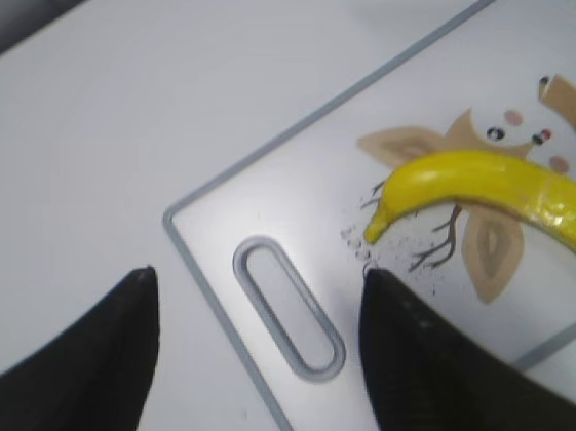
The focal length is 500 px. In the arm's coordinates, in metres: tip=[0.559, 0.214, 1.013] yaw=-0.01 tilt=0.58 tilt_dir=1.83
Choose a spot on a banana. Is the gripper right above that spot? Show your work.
Banana: at (538, 195)
Going straight down, the gripper lands at: (315, 288)
Error right in the picture ≈ 0.139 m
Error up in the picture ≈ 0.058 m
Picture right, in the arm's axes = (cos(yaw), sin(yaw)) = (cos(-0.01), sin(-0.01)) = (1.000, -0.010)
Picture up, in the arm's axes = (-sin(yaw), cos(yaw)) = (0.010, 1.000)
Move = error right × picture right + error up × picture up = 0.139 × (1.000, -0.010) + 0.058 × (0.010, 1.000) = (0.140, 0.057) m
New position = tip + move = (0.559, 0.214) + (0.140, 0.057) = (0.699, 0.271) m
Distance to move = √(0.140² + 0.057²) = 0.151 m
Lined up (within 0.02 m)? 0.151 ≥ 0.02, so no
